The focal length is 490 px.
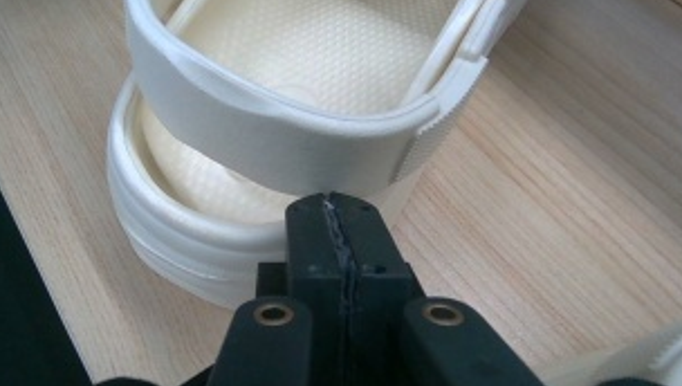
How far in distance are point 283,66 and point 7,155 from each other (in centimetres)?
10.8

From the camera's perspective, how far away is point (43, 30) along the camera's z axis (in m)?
0.199

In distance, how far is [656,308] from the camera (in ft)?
0.559

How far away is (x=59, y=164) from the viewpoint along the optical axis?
16.8 centimetres

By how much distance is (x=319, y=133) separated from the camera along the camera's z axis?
0.304ft

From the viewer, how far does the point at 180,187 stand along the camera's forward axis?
0.155 meters

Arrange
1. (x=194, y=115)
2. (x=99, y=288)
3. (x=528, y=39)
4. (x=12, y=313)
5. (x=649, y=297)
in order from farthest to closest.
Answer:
(x=528, y=39) > (x=12, y=313) > (x=649, y=297) > (x=99, y=288) > (x=194, y=115)

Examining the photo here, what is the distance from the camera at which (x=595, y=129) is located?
0.207 m

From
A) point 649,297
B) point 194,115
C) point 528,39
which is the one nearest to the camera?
point 194,115

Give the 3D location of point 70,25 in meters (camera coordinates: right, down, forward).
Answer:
(-0.118, -0.073, 0.202)

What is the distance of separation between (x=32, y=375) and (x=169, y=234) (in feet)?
0.389

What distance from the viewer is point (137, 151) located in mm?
140

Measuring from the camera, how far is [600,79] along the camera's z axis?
0.725 ft

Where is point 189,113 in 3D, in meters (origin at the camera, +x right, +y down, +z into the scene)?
(-0.031, -0.017, 0.099)

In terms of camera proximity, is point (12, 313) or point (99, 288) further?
point (12, 313)

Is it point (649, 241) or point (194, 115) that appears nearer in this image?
point (194, 115)

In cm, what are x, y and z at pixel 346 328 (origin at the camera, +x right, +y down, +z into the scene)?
(0.1, 2.2, 7.7)

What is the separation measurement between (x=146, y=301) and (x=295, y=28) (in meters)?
0.118

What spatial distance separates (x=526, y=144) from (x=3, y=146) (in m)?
0.198

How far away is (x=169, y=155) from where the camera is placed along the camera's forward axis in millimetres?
158

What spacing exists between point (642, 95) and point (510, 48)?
0.057m

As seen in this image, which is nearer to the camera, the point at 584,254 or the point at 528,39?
the point at 584,254

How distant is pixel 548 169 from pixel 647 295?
5.3cm
